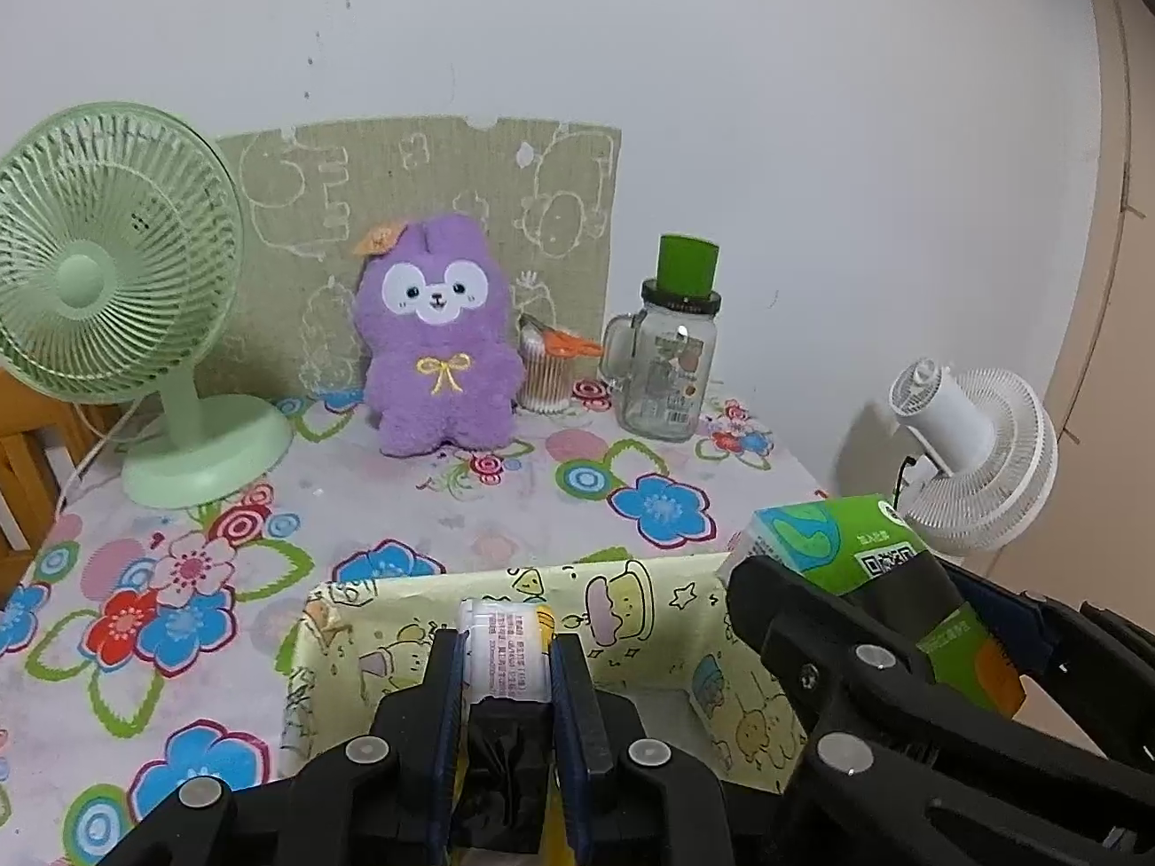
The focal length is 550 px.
Between the green lid and the purple plush animal, the bigger one in real life is the purple plush animal.
toward the green lid, the camera-relative depth direction for the mint-green desk fan: farther
To sit at the horizontal centre of the frame, the mint-green desk fan should move right.
If the purple plush animal were picked up and set down at the green lid, it would have traveled across the image to the right.
versus the purple plush animal, the mint-green desk fan in camera depth: closer
